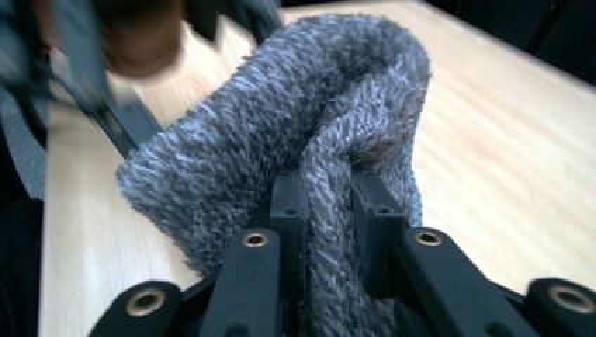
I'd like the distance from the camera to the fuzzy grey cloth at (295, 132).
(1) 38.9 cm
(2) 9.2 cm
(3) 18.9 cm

2

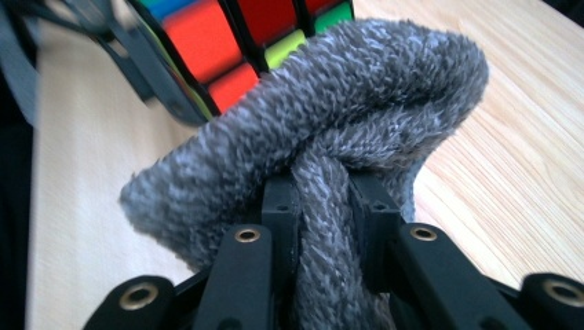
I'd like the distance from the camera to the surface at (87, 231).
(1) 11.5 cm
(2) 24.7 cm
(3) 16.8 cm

3

